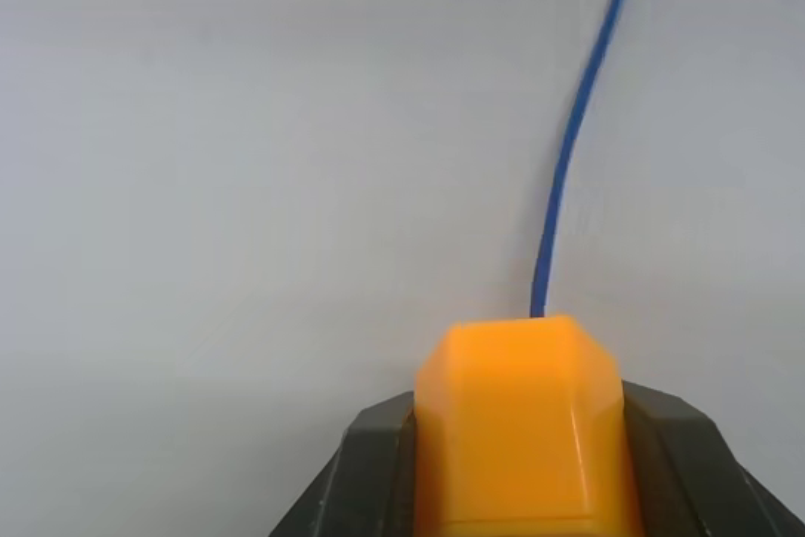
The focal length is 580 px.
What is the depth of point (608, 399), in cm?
8.3
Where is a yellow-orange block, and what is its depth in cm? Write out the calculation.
Pixel: (522, 456)
Opposite edges: (417, 454), (626, 443)
Apparent size = sqrt((626 - 417)^2 + (454 - 443)^2) = 209 px
Real size: about 2.9 cm
Depth = focal length * real size / apparent size = 580 * 2.9 / 209 = 8.0 cm
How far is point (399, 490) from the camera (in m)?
0.071
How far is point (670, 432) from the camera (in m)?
0.073
